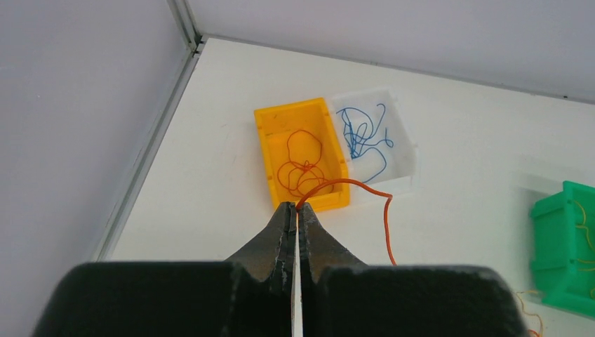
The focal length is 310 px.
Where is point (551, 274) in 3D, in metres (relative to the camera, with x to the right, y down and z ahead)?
(0.362, 0.149, 0.435)

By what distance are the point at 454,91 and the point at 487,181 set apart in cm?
19.9

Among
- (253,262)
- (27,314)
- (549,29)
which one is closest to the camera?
(253,262)

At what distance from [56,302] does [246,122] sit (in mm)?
573

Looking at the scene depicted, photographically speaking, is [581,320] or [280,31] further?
[280,31]

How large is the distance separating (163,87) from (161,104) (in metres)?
0.04

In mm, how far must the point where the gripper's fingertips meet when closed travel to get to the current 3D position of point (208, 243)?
392

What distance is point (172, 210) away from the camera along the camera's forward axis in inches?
20.44

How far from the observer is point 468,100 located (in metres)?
0.61

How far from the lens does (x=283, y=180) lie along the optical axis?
1.756 ft

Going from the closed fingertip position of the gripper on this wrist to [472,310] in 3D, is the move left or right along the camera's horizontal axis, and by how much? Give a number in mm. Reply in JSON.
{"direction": "right", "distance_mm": 19}

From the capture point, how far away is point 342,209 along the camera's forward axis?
519 mm

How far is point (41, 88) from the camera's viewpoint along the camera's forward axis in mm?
380

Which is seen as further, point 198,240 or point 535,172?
point 535,172

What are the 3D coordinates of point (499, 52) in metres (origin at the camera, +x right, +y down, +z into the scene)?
(0.374, -0.226, 0.571)

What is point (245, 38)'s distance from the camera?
67.7 cm

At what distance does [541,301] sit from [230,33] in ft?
2.45

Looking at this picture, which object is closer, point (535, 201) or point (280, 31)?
point (535, 201)

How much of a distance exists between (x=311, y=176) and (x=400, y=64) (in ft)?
1.07

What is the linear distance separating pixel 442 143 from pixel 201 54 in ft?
1.74

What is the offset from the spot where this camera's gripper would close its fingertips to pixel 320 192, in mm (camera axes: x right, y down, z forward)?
(33, 18, 381)

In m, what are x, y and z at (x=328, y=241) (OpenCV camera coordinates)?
(0.008, 0.022, 0.093)

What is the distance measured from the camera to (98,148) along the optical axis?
496mm

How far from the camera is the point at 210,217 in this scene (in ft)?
1.69

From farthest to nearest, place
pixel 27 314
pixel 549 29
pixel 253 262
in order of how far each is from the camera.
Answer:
pixel 549 29 > pixel 27 314 > pixel 253 262

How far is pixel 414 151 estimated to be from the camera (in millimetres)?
478

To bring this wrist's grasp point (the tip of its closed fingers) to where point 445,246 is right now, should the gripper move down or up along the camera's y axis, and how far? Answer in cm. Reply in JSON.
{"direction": "down", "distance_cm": 10.3}
